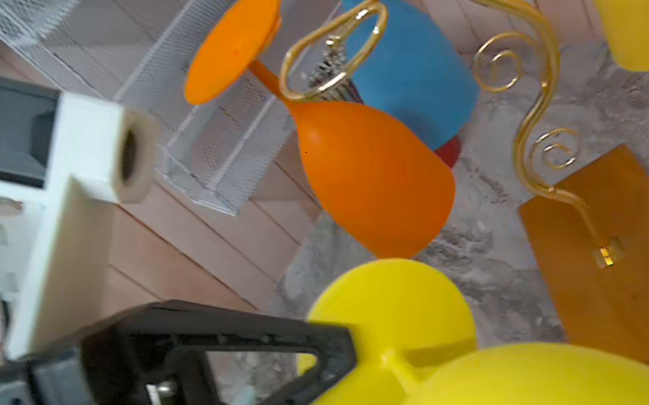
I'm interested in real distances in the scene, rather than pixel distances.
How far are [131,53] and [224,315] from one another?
0.621 metres

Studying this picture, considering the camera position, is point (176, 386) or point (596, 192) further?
point (596, 192)

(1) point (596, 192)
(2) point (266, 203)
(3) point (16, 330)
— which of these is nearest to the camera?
(3) point (16, 330)

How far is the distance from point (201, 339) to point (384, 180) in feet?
0.616

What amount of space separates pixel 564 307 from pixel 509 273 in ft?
0.308

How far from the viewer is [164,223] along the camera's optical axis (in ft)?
2.638

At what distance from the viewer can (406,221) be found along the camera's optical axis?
369 millimetres

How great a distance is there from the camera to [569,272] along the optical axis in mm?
470

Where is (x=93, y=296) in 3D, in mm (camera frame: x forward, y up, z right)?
(225, -36, -86)

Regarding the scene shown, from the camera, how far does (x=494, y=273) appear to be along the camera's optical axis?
555 millimetres

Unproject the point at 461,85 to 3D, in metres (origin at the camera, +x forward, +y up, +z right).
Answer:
(0.419, 0.079, 0.104)

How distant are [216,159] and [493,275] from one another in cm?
35.0

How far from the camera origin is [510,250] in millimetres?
558

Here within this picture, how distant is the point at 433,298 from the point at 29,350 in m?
0.140

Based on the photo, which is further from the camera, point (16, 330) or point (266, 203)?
point (266, 203)

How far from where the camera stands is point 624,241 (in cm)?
45.0

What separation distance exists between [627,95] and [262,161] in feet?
1.431

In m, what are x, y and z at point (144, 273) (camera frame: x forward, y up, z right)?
(0.793, -0.098, -0.237)

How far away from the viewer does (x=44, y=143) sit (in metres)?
0.202

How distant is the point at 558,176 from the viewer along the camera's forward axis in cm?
57.5

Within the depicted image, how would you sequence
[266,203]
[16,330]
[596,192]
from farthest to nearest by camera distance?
[266,203] → [596,192] → [16,330]

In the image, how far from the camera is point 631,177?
48.5cm
